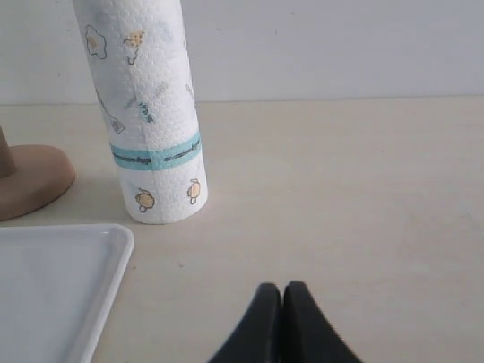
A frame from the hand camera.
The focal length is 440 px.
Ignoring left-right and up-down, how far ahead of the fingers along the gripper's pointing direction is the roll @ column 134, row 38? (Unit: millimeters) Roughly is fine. 254
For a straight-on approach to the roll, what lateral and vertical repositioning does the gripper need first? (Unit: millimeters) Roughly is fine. 109 to the left / 67 up
